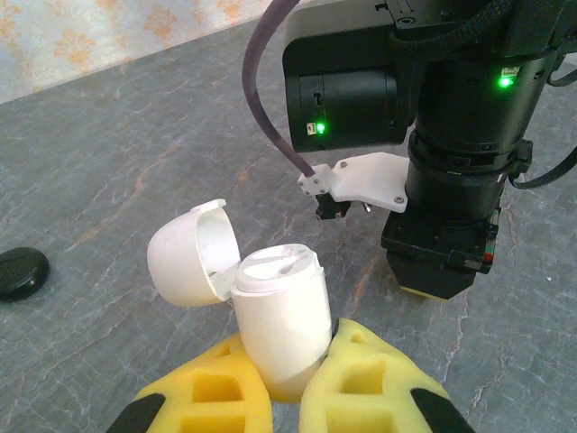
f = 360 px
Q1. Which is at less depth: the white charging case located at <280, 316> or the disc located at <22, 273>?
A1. white charging case

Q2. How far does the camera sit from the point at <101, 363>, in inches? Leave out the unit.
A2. 10.3

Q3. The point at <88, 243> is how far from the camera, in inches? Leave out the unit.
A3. 13.2

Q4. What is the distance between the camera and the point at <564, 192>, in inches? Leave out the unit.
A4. 14.9

